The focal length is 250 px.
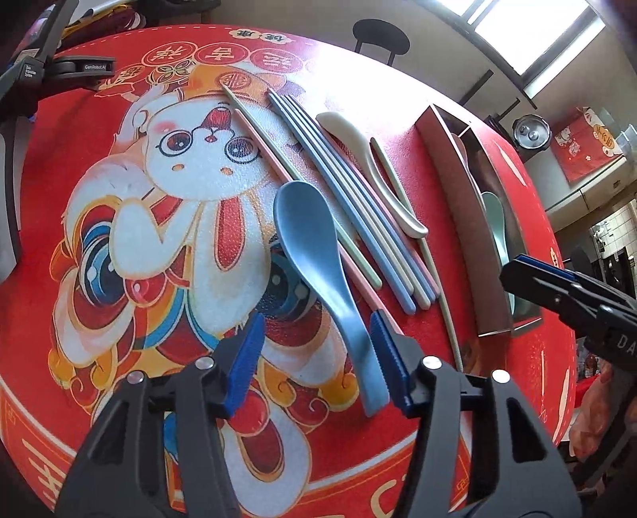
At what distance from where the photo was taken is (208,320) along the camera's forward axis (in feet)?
0.392

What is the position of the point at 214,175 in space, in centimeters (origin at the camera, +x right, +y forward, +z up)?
(-7.1, 15.2, 5.6)

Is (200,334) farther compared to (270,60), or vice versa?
(270,60)

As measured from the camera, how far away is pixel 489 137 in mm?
428

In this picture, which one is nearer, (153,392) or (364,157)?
(153,392)

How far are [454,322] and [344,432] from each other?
0.125m

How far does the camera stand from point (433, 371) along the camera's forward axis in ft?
0.228

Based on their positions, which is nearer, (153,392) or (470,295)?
(153,392)

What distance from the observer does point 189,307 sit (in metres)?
0.118

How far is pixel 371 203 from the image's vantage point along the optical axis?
0.182 meters

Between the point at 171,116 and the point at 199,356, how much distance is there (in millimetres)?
189

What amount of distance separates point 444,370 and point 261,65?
327mm

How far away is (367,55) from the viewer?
863mm

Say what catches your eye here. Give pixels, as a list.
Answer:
- red cloth (120, 119)

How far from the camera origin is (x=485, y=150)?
257 mm

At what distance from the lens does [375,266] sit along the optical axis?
0.554 ft

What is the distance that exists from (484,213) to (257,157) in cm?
19.8

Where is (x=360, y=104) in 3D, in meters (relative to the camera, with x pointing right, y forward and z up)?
(0.050, 0.249, 0.180)
